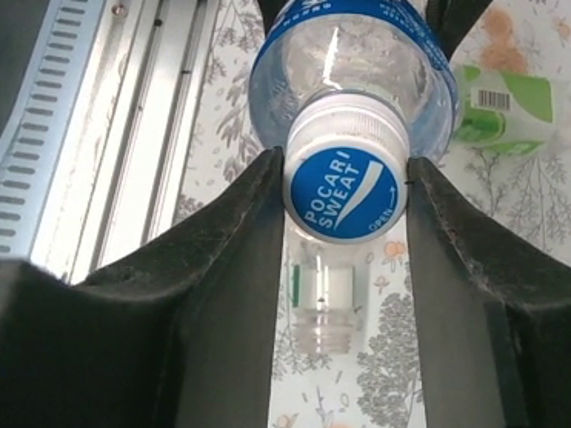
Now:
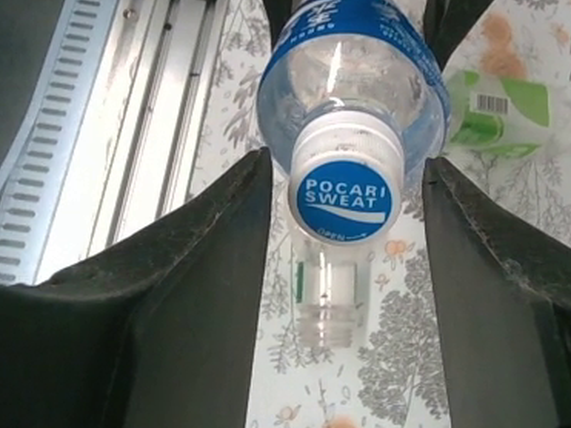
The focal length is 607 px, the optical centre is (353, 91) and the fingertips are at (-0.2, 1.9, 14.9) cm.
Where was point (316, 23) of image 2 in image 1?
[311, 5]
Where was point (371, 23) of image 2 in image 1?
[371, 3]
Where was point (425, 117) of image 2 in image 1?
[431, 103]
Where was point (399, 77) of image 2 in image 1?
[402, 60]
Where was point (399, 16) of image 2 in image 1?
out of view
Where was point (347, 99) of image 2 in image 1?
[345, 83]
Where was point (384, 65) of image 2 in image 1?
[385, 46]
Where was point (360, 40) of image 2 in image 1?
[360, 20]
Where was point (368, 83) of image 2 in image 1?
[369, 66]
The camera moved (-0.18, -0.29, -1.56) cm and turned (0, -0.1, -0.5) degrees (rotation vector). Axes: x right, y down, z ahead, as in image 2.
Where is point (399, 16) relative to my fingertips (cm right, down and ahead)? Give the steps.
Same point in image 1: out of view, so can't triangulate
Depth by eye ≈ 20.5 cm
Right of the camera = (x - centre x) · depth / focal length = (399 - 353) · 20.5 / 607 = 1.6 cm
Down from the camera = (y - centre y) · depth / focal length = (16 - 91) · 20.5 / 607 = -2.5 cm
Offset = (right, down, depth) - fingertips = (1.6, -2.5, 20.5) - (-0.2, 1.9, 14.9) = (1.8, -4.4, 5.6) cm
Between the fingers? no
